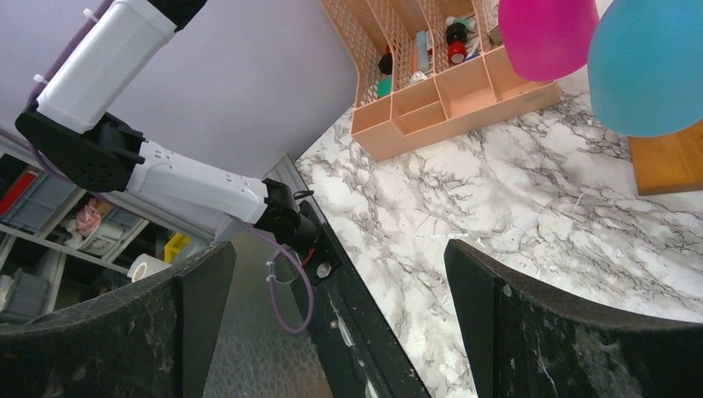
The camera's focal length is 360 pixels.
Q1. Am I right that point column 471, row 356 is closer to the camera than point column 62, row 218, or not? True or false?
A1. True.

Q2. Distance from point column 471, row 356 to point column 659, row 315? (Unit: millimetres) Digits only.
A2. 359

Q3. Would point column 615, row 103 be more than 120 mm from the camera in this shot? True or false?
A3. True.

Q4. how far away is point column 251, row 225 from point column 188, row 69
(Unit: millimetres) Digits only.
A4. 358

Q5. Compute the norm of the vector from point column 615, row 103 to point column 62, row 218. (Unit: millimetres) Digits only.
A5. 2700

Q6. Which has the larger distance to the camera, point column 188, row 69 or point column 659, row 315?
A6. point column 188, row 69

